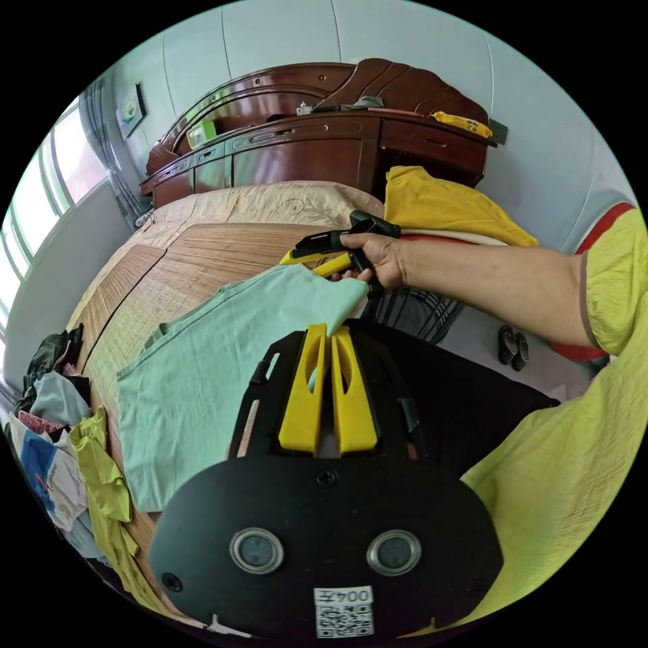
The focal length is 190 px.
Operator: Give the depth of the yellow garment at (x=445, y=202) relative to the camera. Give it in mm. Leave out the unit.
Robot: 671
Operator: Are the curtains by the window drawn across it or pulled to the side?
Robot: Pulled to the side
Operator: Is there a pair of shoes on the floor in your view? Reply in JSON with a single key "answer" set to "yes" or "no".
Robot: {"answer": "yes"}
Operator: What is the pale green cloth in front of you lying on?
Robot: The pale green cloth is lying on the bed, on top of a brown woven mat.
Operator: Tell me the distance from the camera to the spot at (x=187, y=290). Give it in mm. Leave out the unit.
Robot: 800
Operator: What's the camera depth reading for the spot at (x=202, y=378) in mm? Leave out the unit.
Robot: 515
